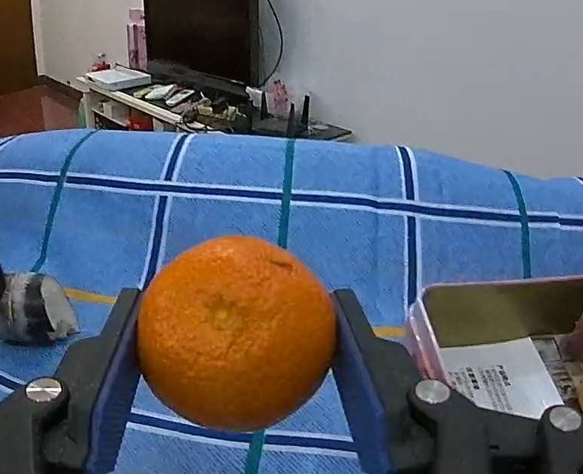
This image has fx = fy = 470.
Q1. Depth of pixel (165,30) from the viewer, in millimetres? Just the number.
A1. 1912

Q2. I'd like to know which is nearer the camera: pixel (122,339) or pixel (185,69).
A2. pixel (122,339)

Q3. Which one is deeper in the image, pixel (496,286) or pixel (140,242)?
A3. pixel (140,242)

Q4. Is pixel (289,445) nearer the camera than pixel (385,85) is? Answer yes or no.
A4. Yes.

